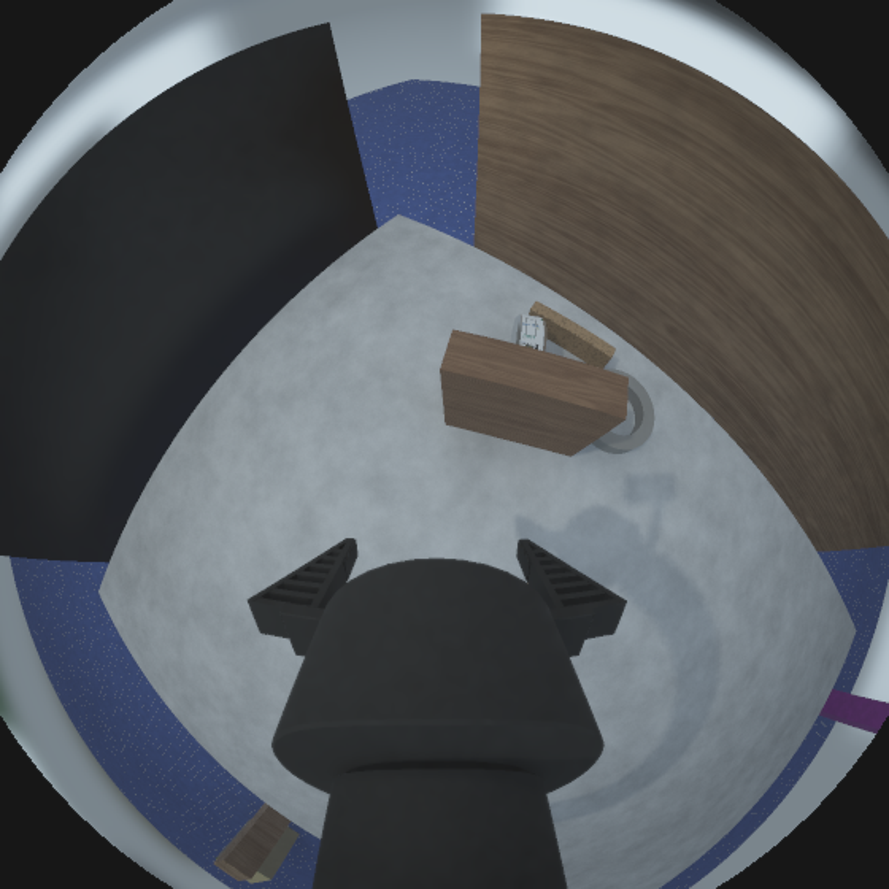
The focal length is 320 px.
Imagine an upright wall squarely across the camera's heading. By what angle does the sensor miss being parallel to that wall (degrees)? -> Roughly 75 deg
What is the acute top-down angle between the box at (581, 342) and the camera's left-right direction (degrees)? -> Roughly 34 deg
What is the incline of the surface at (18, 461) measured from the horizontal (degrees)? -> Roughly 90 deg
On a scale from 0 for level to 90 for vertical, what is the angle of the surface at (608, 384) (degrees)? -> Roughly 0 deg
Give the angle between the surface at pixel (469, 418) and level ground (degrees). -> Roughly 90 deg
